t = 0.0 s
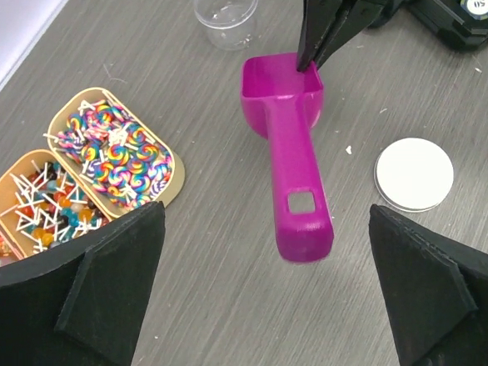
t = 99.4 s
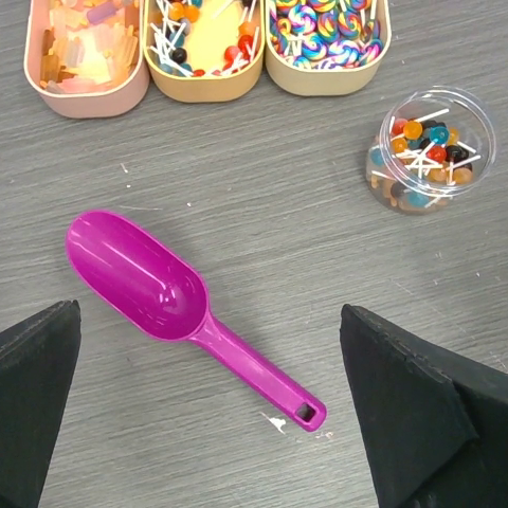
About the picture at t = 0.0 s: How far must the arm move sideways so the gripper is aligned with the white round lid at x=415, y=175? The horizontal offset in the image from the tool tip to the white round lid at x=415, y=175 is 16.1 centimetres right.
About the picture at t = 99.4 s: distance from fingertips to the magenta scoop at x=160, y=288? Distance from the fingertips to the magenta scoop at x=160, y=288: 20.7 centimetres.
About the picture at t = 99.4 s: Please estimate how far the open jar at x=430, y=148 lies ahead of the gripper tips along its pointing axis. The fingertips would draw level with the open jar at x=430, y=148 after a forward move of 21.0 centimetres.
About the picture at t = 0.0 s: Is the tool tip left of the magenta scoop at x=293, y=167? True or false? true
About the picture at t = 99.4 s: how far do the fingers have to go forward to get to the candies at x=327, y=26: Along where the gripper points, the separation between its tips and the candies at x=327, y=26 is 33.1 centimetres.
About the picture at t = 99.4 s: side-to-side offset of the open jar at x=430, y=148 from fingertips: For the fingers to line up with the open jar at x=430, y=148, the hand should shift 16.9 centimetres right.
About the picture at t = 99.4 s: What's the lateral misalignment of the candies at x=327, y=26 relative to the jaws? Seen from the wrist camera, the candies at x=327, y=26 are offset from the fingertips by 10.0 centimetres right.
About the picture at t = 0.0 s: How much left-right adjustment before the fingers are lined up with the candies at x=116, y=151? In the left-right direction, the candies at x=116, y=151 are displaced from the claw by 19.0 centimetres left.
